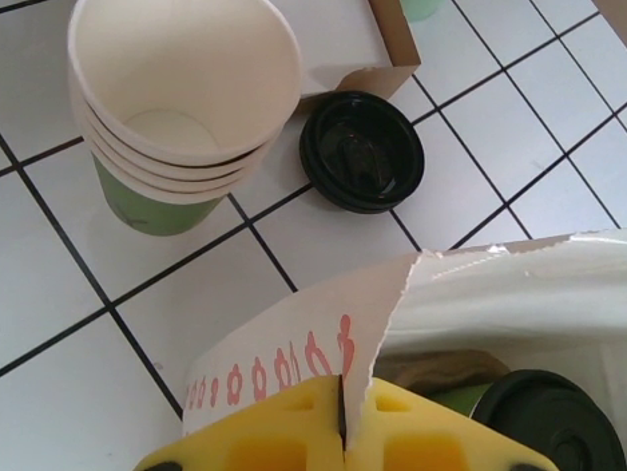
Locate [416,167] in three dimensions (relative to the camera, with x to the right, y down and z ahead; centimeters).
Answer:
(7.4, -4.9, 37.7)

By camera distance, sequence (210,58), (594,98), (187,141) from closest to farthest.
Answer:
(210,58) → (187,141) → (594,98)

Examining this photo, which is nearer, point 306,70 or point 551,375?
point 551,375

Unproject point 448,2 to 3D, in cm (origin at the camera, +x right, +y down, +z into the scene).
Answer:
(12.9, -22.3, 48.8)

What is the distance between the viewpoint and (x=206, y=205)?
10.52 inches

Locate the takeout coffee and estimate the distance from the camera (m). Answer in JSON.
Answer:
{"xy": [552, 439], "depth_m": 0.240}

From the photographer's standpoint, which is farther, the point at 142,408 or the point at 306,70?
the point at 306,70

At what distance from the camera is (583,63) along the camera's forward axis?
53.5cm

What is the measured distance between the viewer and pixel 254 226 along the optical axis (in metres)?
0.358

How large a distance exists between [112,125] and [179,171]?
0.033 meters

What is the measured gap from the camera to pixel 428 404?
81mm

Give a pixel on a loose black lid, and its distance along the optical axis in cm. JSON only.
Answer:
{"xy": [361, 151], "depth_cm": 38.2}

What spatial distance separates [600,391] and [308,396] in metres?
0.249

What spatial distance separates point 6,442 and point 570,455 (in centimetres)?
27.8

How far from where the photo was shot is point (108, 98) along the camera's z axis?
0.257 metres

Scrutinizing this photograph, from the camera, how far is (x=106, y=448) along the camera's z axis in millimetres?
293

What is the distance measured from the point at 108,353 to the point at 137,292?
3.8cm

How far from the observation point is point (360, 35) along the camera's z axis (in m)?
0.399

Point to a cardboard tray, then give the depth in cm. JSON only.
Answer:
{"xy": [374, 35], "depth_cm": 40.4}

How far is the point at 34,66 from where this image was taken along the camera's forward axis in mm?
337
